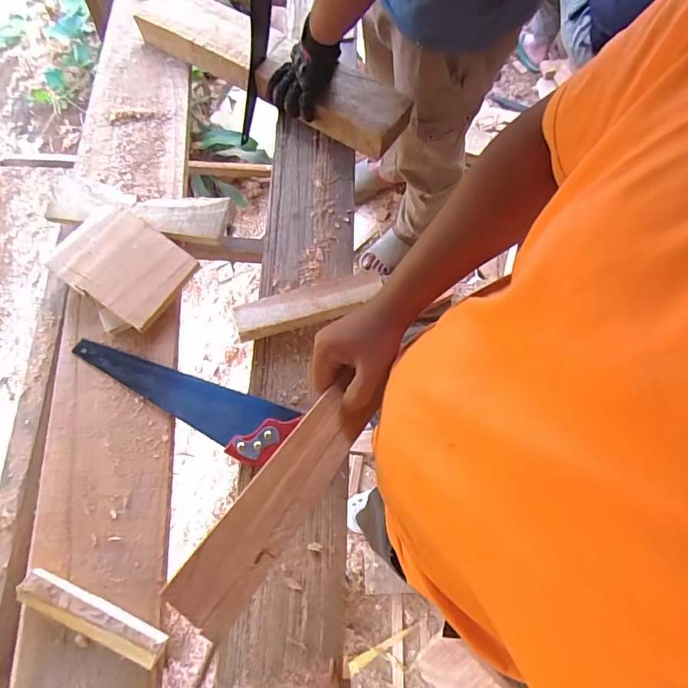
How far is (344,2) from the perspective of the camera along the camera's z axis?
683mm

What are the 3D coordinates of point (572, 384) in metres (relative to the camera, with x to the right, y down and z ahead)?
(0.103, 0.018, 0.203)

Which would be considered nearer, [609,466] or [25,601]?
[609,466]

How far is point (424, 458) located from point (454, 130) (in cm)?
86.4

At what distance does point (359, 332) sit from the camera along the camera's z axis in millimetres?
444

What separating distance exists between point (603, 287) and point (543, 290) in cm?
4.9

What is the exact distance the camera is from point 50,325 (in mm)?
736

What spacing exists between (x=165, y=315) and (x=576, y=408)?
0.651 metres

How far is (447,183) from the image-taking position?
116.7cm

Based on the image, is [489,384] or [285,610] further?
[285,610]

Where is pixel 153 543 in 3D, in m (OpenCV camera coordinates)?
(-0.252, 0.264, 0.596)

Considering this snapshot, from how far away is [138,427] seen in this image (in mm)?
653

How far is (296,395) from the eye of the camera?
26.64 inches

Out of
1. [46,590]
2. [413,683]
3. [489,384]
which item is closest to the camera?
[489,384]

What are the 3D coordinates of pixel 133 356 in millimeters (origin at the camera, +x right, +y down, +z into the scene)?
(-326, 20, 697)

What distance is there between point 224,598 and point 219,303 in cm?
155.3

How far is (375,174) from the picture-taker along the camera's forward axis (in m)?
1.568

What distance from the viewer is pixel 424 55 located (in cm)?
76.9

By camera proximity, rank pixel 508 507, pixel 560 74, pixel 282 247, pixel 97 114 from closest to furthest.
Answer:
pixel 508 507 < pixel 282 247 < pixel 97 114 < pixel 560 74

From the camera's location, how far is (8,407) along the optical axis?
2307 millimetres

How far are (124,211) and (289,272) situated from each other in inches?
11.57

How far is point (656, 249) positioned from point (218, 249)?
0.726m

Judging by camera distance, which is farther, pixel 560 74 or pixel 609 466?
pixel 560 74
